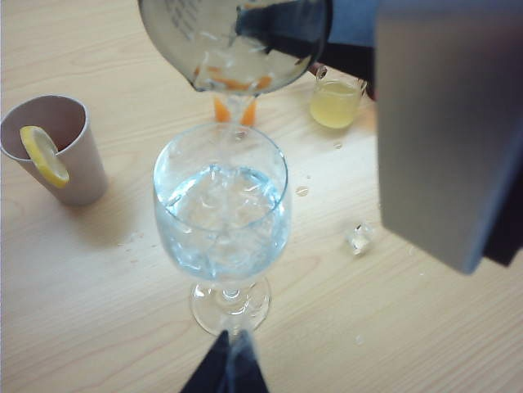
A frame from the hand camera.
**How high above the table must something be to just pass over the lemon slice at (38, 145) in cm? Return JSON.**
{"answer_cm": 12}

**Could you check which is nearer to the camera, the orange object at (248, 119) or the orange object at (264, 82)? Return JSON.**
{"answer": "orange object at (264, 82)"}

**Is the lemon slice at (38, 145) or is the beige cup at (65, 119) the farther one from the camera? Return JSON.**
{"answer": "beige cup"}

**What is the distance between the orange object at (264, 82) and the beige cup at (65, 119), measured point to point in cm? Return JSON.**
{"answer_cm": 29}

